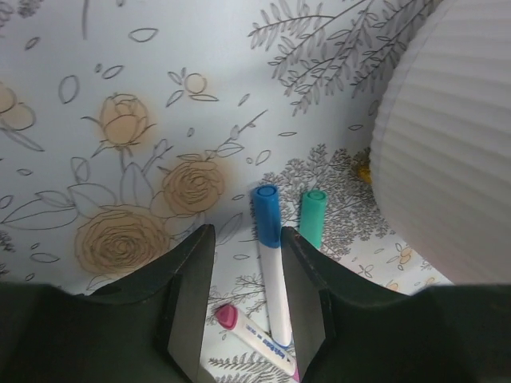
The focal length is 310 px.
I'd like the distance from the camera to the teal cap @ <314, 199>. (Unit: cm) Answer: About 15.5 cm from the camera.
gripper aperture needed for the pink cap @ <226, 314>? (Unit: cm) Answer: roughly 1.2 cm
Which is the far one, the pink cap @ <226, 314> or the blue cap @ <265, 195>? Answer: The pink cap is the more distant one.
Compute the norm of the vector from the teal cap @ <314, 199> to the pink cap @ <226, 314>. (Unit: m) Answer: Just about 0.082 m.
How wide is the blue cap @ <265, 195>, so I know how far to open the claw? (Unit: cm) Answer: About 1.2 cm, judging by the image.
